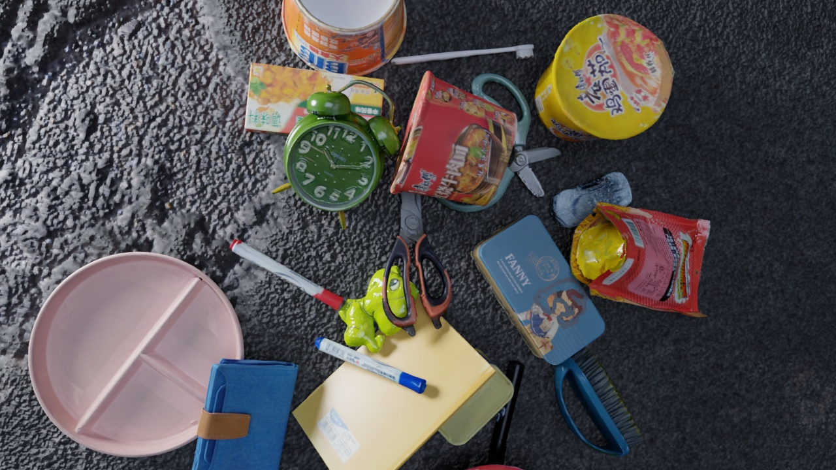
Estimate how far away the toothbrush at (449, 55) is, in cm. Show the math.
Opposite edges: (393, 58), (533, 51)
True size across the line of sight ≈ 17.1 cm
Size in the image = √((533 − 393)² + (58 − 51)²) = 140 px
Focal length ≈ 600 px
Depth = focal length × true size ÷ size in the image = 600 × 17.1 ÷ 140 = 73.3 cm
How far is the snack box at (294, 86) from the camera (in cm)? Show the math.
Opposite edges: (246, 96), (382, 109)
True size across the line of sight ≈ 16.0 cm
Size in the image = √((382 − 246)² + (109 − 96)²) = 137 px
Depth = focal length × true size ÷ size in the image = 600 × 16.0 ÷ 137 = 70.1 cm
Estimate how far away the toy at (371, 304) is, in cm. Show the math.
Opposite edges: (344, 342), (404, 287)
True size across the line of sight ≈ 9.5 cm
Size in the image = √((404 − 344)² + (342 − 287)²) = 81 px
Depth = focal length × true size ÷ size in the image = 600 × 9.5 ÷ 81 = 70.4 cm
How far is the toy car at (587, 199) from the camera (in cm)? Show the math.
Opposite edges: (552, 215), (629, 183)
True size across the line of sight ≈ 10.3 cm
Size in the image = √((629 − 552)² + (215 − 183)²) = 83 px
Depth = focal length × true size ÷ size in the image = 600 × 10.3 ÷ 83 = 74.5 cm
